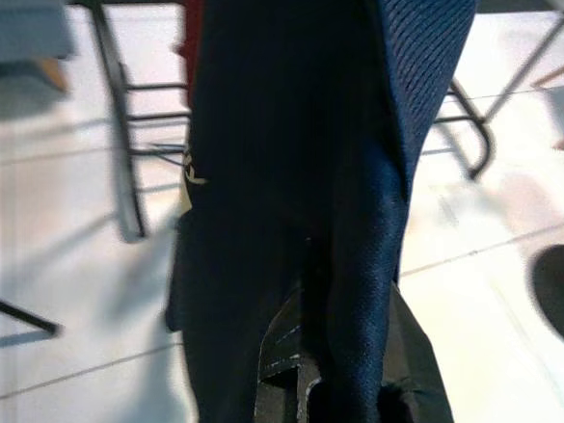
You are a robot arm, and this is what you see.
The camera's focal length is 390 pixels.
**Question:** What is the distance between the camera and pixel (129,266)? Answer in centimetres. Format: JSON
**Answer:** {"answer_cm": 85.5}

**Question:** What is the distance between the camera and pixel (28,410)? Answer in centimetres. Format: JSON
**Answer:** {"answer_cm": 70.1}

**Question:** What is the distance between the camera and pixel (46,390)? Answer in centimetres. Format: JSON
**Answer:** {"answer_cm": 72.1}

